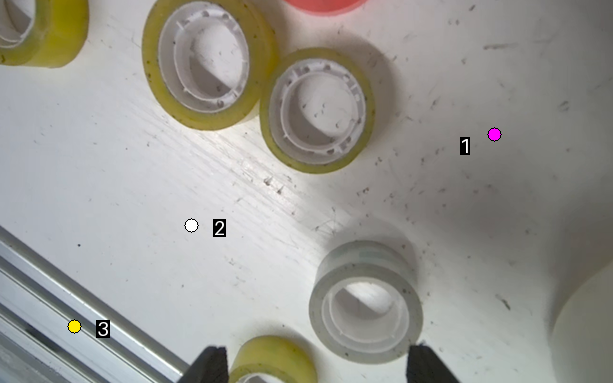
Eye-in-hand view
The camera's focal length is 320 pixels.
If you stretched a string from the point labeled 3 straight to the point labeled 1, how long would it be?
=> 9.2 inches
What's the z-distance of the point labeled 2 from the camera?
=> 6.1 inches
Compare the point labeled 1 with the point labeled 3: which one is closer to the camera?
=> the point labeled 1
